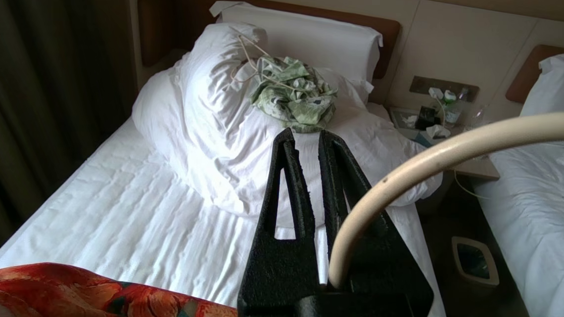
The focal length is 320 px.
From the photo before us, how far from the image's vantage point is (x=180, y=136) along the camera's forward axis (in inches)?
42.82

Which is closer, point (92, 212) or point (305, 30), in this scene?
point (92, 212)

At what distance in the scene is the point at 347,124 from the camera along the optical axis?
3.329 ft

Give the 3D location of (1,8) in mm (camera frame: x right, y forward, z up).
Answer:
(-1211, 1374, 647)

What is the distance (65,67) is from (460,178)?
217.0 cm

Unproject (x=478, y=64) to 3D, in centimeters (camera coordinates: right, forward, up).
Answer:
(97.8, 155.4, 46.8)

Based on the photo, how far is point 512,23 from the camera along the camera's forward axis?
1.416 metres

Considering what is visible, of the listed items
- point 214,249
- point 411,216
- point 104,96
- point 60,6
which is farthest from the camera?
point 104,96

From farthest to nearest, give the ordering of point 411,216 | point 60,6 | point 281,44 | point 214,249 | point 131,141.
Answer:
point 60,6
point 281,44
point 131,141
point 411,216
point 214,249

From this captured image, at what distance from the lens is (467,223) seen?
5.084 ft

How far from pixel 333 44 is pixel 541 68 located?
1033mm

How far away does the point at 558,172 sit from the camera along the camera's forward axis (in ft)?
4.481

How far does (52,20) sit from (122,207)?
1237mm

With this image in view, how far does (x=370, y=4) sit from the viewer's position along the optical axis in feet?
4.593

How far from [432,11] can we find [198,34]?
1.105m

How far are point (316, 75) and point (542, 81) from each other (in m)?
1.222

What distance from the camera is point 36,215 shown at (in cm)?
93.5

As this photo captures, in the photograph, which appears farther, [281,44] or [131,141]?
[281,44]

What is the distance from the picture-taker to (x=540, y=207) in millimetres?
1199

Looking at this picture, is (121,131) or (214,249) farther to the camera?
(121,131)

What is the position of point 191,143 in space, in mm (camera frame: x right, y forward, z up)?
(-296, 1054, 49)

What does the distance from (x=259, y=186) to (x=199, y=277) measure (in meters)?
0.291

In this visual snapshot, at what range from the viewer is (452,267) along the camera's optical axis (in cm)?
132.2
